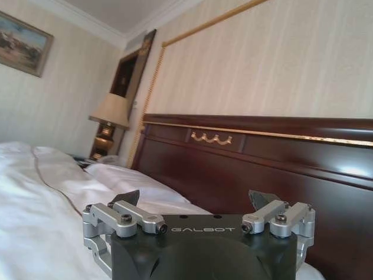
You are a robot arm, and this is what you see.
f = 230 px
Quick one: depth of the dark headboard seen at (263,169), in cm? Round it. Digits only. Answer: 103
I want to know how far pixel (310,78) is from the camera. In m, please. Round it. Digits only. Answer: 1.02
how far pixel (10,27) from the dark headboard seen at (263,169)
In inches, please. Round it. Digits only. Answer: 137
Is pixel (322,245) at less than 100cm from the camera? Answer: Yes
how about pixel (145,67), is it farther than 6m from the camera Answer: No
